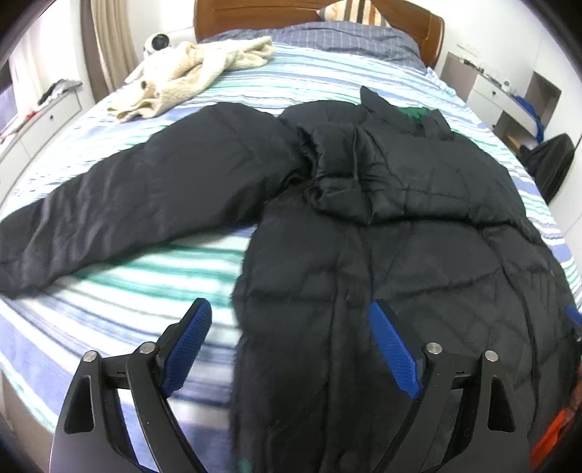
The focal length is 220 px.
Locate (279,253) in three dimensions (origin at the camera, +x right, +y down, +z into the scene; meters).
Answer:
(-0.008, 0.009, 0.172)

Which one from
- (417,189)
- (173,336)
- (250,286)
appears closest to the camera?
(173,336)

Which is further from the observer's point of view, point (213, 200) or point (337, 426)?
point (213, 200)

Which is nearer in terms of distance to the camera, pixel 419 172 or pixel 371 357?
pixel 371 357

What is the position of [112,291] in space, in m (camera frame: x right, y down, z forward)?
(-0.166, 0.047, 0.158)

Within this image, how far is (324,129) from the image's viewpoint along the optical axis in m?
0.227

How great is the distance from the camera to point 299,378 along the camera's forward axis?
4.59 inches

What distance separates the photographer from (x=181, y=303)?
0.161 m

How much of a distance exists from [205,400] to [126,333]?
88mm

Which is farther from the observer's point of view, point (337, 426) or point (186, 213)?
point (186, 213)

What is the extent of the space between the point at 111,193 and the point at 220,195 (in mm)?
129

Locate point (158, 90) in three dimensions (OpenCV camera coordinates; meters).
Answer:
(-0.264, -0.303, 0.318)

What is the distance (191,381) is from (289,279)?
0.348 ft

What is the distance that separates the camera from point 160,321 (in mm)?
150

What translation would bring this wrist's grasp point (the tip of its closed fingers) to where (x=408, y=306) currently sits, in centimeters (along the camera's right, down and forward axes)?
(8.3, 1.1, 0.5)

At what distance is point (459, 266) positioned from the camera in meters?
0.158

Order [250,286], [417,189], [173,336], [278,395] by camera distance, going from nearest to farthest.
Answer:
1. [173,336]
2. [278,395]
3. [250,286]
4. [417,189]

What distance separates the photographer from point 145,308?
15.4 cm

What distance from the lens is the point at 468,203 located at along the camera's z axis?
20.3cm

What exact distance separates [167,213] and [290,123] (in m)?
0.188

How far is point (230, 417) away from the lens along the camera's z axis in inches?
4.19

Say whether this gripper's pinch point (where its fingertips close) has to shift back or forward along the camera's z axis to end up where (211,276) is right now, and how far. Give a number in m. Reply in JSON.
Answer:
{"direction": "forward", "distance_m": 0.045}

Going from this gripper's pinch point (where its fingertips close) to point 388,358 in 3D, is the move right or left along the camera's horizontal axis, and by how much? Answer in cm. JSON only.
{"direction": "right", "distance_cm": 4.3}

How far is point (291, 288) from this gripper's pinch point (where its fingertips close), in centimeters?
2.2

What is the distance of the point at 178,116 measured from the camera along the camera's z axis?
0.322m

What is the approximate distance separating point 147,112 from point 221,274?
37.2 cm

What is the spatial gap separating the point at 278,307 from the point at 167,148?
207mm
